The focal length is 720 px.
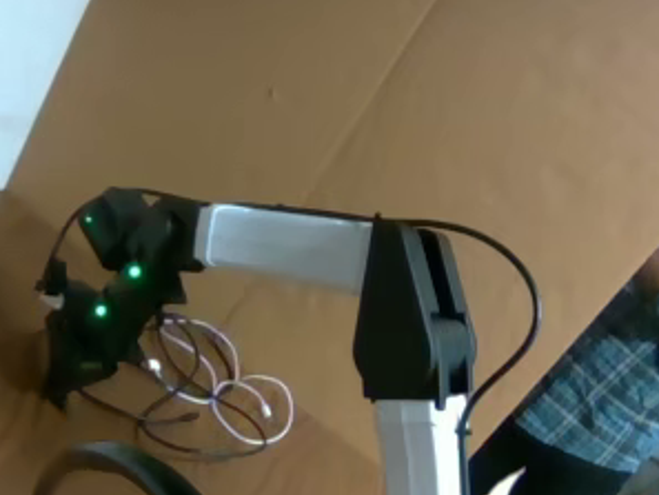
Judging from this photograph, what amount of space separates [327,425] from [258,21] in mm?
593

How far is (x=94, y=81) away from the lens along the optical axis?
104.6cm

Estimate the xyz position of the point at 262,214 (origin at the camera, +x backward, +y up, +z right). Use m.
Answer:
(-0.604, 0.027, -0.057)

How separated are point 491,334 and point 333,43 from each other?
451mm

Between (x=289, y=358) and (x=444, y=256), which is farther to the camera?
(x=289, y=358)

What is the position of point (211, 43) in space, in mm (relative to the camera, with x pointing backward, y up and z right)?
(-1005, 279, -165)

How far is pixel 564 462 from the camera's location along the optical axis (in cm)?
167.3

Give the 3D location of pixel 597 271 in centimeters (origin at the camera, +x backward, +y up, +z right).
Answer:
(-99.0, -3.4, 34.8)

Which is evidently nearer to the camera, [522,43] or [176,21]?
[522,43]

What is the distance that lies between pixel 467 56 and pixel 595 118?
0.175 m

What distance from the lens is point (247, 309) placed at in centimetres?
108.0

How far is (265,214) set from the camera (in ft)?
1.982

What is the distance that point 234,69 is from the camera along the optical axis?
100.7cm

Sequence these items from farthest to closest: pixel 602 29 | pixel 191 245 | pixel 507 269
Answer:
1. pixel 507 269
2. pixel 602 29
3. pixel 191 245

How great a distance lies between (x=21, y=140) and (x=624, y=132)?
847mm

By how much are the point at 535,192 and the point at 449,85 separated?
177 millimetres

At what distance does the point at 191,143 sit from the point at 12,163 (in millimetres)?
305

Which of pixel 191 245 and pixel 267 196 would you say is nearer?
pixel 191 245

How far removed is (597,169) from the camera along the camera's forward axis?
3.142 feet

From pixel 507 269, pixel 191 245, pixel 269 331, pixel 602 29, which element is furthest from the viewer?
pixel 269 331

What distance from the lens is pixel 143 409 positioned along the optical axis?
85.0 centimetres

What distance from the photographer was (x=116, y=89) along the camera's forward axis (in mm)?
1041

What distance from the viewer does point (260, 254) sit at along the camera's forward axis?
0.600 m
